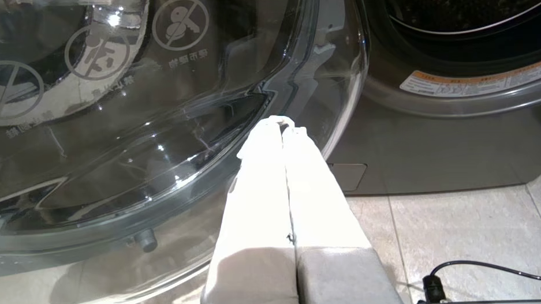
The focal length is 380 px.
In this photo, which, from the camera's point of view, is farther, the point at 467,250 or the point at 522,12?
the point at 467,250

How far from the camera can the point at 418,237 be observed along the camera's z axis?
86.2cm

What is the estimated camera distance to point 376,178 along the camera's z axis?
0.847m

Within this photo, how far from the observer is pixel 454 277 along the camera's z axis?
2.673 ft

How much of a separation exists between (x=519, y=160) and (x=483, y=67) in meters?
0.296

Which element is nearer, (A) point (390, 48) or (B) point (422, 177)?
(A) point (390, 48)

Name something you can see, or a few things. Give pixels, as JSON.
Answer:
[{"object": "open door", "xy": [79, 86]}]

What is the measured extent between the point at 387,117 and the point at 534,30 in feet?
0.915

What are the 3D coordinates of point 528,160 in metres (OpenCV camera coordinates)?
(0.543, 0.018, 0.833)

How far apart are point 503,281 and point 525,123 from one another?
336 millimetres

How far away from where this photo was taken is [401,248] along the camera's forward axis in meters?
0.846

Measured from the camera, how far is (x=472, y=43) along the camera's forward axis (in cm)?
67.7

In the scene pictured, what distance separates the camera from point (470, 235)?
34.24 inches

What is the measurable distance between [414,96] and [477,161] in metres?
0.264

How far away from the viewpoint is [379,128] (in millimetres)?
700

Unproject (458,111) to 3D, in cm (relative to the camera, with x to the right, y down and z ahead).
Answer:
(32.3, -6.9, 67.6)

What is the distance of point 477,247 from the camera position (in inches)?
33.71
